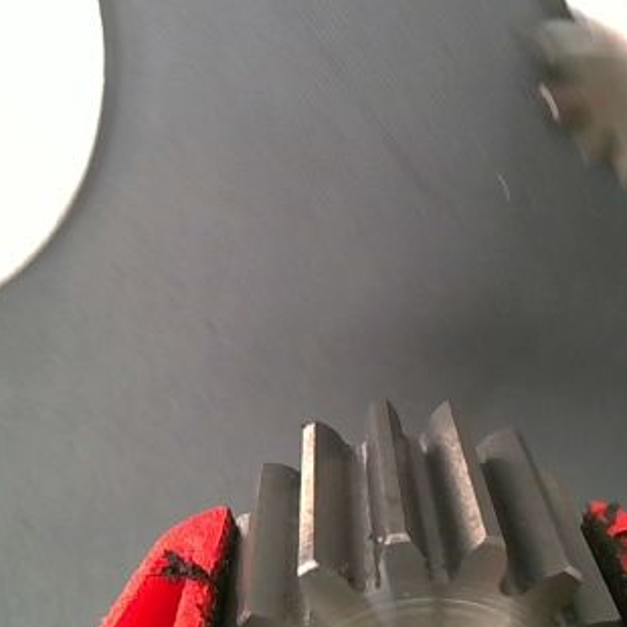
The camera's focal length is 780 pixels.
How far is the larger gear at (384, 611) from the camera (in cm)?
7.7
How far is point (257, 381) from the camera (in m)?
0.206
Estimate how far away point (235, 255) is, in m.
0.191
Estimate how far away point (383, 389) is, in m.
0.206
